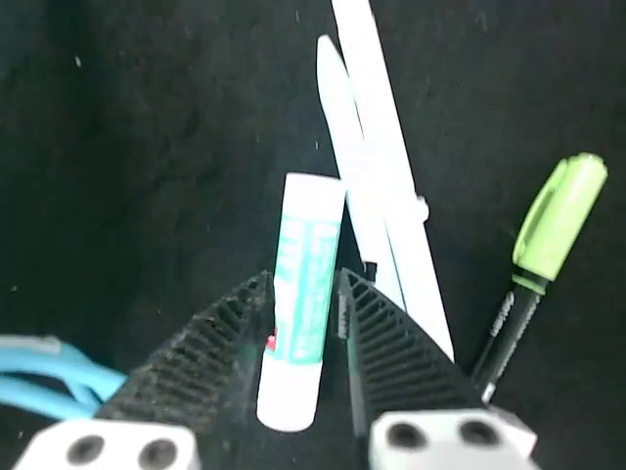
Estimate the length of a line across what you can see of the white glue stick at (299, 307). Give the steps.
Actual size ≈ 7.8 cm
Edges: (284, 431), (317, 175)
Apparent size = √((317 − 284)² + (431 − 175)²) = 258 px
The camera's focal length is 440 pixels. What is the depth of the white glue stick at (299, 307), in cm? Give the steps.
Distance = focal length × actual size ÷ apparent size = 440 × 7.8 ÷ 258 = 13.3 cm
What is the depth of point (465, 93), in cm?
15.5
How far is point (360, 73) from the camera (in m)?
0.147
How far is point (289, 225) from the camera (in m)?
0.138
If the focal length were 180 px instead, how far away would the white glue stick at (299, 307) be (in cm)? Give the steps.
Distance = focal length × actual size ÷ apparent size = 180 × 7.8 ÷ 258 = 5.4 cm
